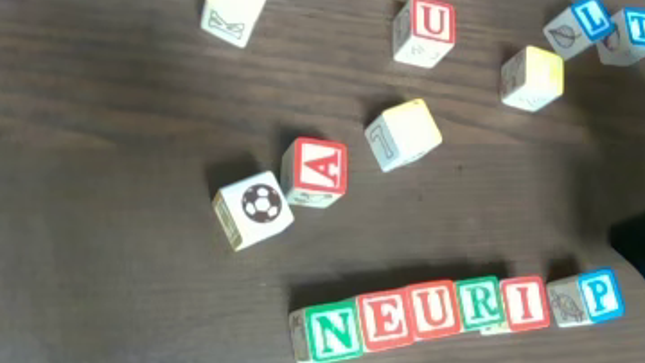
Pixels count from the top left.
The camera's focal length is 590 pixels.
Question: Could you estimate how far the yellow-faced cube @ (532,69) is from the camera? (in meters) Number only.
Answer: 0.385

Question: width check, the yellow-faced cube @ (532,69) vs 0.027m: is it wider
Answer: Yes.

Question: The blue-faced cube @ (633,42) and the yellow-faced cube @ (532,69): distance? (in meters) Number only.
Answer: 0.101

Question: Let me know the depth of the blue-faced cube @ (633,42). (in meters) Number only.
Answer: 0.424

